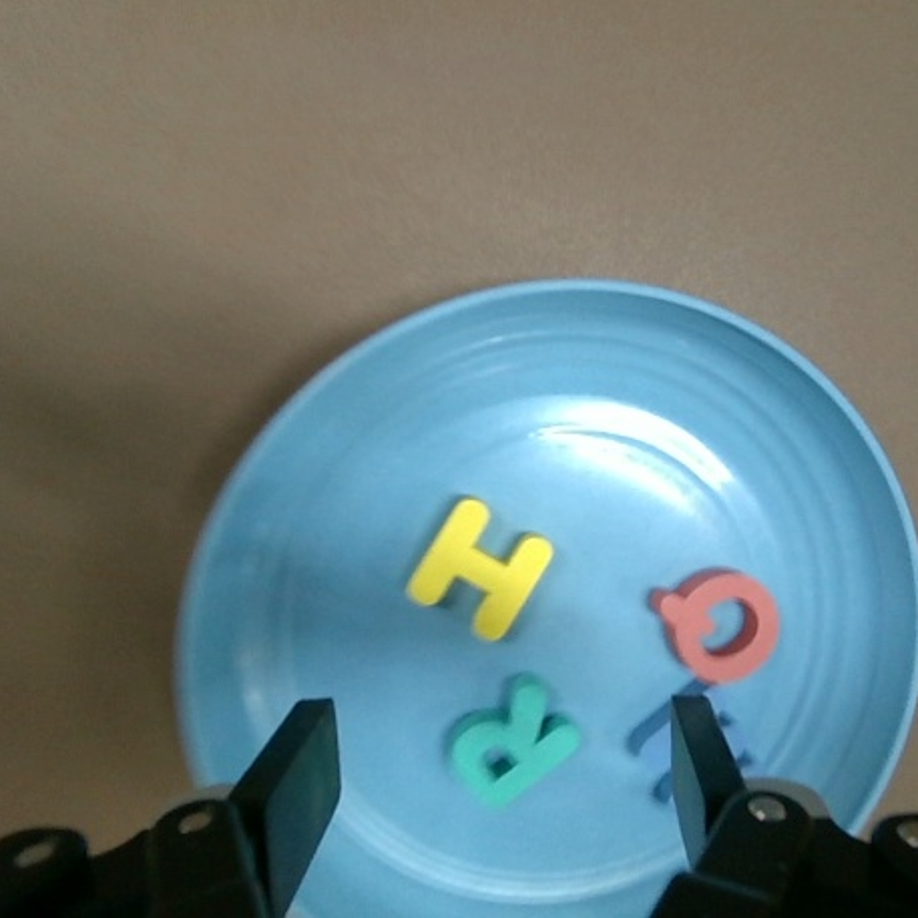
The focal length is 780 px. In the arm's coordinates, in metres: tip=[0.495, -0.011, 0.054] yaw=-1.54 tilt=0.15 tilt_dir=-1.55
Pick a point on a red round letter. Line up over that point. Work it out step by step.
Red round letter: pixel (720, 623)
Spot straight below the gripper: (487, 643)
Error right in the picture ≈ 0.069 m
Error up in the picture ≈ -0.002 m
Picture right, in the arm's axes = (cos(yaw), sin(yaw)) = (cos(-1.54), sin(-1.54)) = (0.031, -1.000)
Picture up, in the arm's axes = (-sin(yaw), cos(yaw)) = (1.000, 0.031)
Move = error right × picture right + error up × picture up = 0.069 × (0.031, -1.000) + (-0.002) × (1.000, 0.031) = (0.000, -0.069) m
New position = tip + move = (0.495, -0.011) + (0.000, -0.069) = (0.495, -0.080) m
Length of the move = √(0.000² + (-0.069)²) = 0.069 m
Already lined up (within 0.02 m)? 0.069 ≥ 0.02, so no
